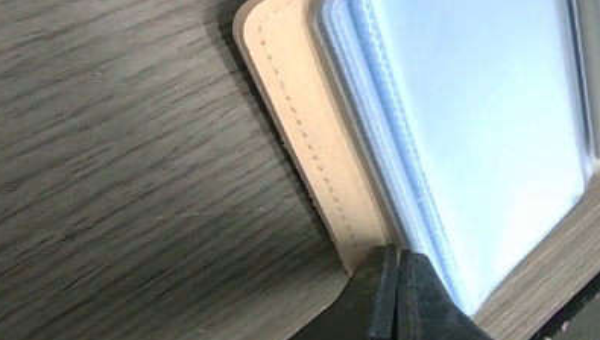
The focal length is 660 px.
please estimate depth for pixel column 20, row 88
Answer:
Approximately 0.100 meters.
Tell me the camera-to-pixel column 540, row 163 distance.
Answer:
Approximately 0.163 meters.
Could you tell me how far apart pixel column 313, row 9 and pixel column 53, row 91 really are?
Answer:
Approximately 0.043 meters.
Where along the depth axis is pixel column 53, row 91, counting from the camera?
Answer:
Approximately 0.103 meters.
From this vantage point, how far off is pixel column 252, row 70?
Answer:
Approximately 0.114 meters.
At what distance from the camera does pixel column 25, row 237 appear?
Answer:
Approximately 0.107 meters.
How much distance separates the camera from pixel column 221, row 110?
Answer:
Approximately 0.119 meters.
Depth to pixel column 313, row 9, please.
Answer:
Approximately 0.115 meters.
